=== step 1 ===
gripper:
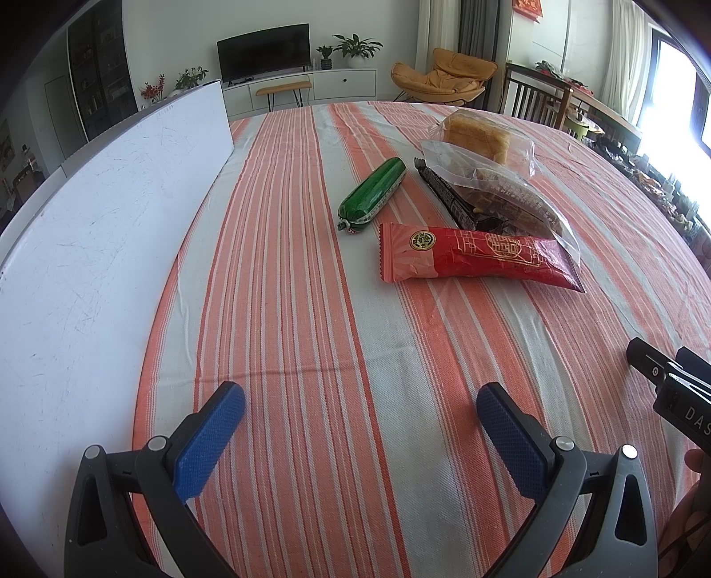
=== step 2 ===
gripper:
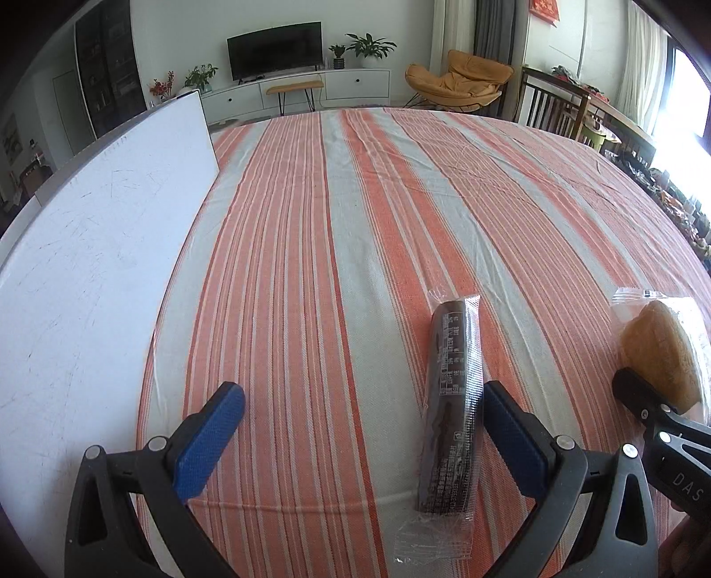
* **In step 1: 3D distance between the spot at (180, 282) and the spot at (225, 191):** 112 mm.
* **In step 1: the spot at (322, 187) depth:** 213 mm.
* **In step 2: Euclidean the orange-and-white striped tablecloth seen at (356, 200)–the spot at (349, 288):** 86 mm.
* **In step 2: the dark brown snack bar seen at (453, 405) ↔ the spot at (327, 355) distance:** 61 mm.
